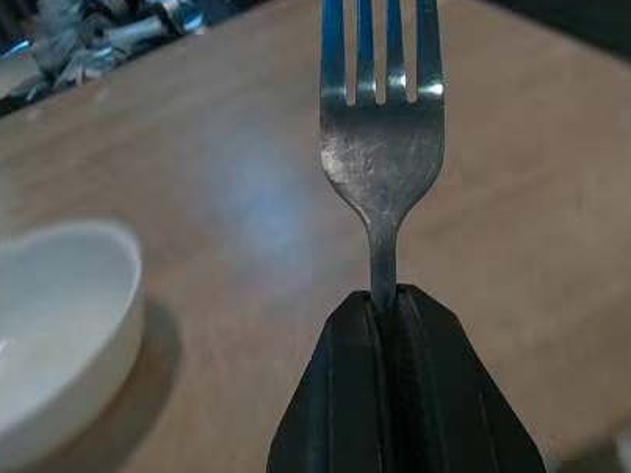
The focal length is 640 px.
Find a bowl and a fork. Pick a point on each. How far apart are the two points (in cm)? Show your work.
Bowl: at (3, 364), depth ≈ 31.7 cm
Fork: at (382, 149), depth ≈ 11.7 cm
Offset in the image plane ≈ 18.7 cm
Depth offset = 31.7 − 11.7 = 20.0 cm
Total distance = √(offset in the image plane² + depth offset²) = √(18.7² + 20.0²) = 27.4 cm
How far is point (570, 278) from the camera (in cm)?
25.8
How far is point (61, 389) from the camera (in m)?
0.244
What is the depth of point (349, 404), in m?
0.075
